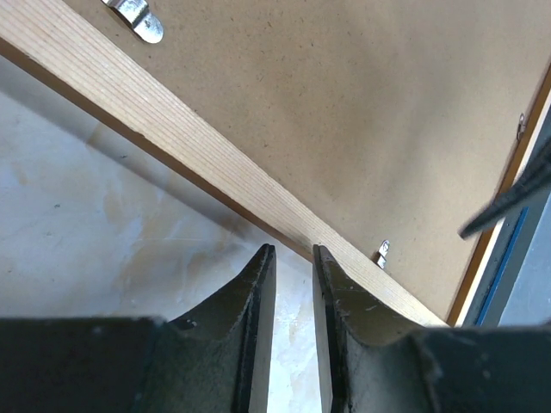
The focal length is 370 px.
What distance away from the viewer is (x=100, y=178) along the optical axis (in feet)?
0.376

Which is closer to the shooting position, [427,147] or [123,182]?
[123,182]

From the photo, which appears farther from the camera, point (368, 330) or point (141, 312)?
point (141, 312)

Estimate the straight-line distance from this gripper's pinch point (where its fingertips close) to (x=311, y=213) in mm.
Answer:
18

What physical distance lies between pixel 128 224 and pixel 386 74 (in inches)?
5.29

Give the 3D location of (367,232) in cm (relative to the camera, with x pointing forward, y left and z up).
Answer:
(19.2, -4.8, -1.4)

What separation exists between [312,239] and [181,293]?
0.055 meters

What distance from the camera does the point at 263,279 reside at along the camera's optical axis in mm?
122

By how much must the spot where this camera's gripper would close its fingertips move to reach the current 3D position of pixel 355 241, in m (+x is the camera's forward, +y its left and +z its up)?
(0.039, -0.034, 0.002)

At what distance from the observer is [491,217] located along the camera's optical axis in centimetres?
15.9

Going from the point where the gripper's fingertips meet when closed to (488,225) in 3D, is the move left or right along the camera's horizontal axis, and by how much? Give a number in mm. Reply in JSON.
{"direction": "right", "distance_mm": 91}

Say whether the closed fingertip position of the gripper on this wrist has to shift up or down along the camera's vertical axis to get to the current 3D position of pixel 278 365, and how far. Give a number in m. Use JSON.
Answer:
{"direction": "down", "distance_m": 0.059}

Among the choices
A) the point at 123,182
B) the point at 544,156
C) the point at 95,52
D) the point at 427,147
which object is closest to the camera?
the point at 95,52

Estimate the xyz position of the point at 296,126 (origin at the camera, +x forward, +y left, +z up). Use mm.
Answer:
(148, -9, 32)

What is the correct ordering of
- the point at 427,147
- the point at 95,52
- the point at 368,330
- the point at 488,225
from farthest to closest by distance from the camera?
1. the point at 427,147
2. the point at 488,225
3. the point at 95,52
4. the point at 368,330

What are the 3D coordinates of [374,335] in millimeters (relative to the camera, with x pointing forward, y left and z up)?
(64, -17, -22)

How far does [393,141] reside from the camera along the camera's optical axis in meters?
0.191

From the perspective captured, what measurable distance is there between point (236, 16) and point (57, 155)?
70mm

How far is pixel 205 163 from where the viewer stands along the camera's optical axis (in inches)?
4.53

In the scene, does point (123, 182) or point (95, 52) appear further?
point (123, 182)

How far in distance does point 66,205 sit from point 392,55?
0.153 meters

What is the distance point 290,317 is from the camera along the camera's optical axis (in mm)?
183

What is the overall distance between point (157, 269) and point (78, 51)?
0.073 metres

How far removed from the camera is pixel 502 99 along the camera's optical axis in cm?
26.9

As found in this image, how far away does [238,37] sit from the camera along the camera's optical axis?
124 millimetres

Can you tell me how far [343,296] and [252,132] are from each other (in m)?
0.070

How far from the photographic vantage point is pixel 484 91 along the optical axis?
24.7cm
